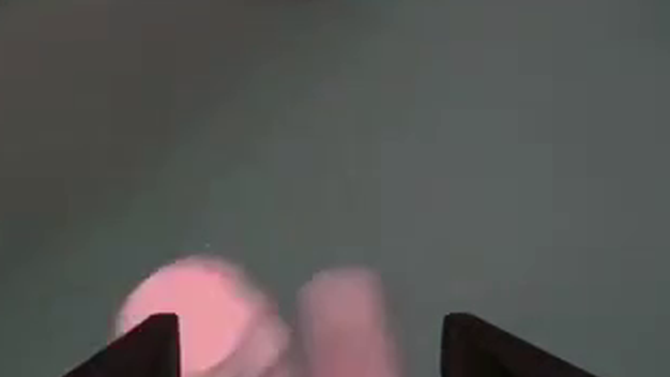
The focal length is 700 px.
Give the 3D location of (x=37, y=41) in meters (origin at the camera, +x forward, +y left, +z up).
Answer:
(0.419, 0.186, 0.092)

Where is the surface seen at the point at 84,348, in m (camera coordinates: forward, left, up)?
(0.289, 0.110, -0.070)

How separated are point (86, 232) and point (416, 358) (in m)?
0.17

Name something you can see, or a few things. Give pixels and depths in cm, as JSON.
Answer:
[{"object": "white bottle", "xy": [202, 350], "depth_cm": 20.0}]

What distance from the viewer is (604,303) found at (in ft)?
0.98

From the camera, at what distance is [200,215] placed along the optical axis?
13.12 inches

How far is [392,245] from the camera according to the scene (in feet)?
1.05

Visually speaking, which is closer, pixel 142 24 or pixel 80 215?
pixel 80 215

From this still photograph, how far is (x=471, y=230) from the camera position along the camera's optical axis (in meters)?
0.32

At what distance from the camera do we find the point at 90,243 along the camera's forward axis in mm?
324

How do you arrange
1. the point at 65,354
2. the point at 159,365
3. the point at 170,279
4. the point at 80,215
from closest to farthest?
1. the point at 159,365
2. the point at 170,279
3. the point at 65,354
4. the point at 80,215

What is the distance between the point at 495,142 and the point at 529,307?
0.09 metres

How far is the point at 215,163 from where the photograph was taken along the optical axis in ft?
1.16

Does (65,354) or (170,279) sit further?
(65,354)

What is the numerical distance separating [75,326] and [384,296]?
13.7 centimetres

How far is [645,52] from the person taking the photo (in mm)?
391

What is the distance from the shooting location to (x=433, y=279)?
30.7cm

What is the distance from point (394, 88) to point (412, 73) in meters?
0.01
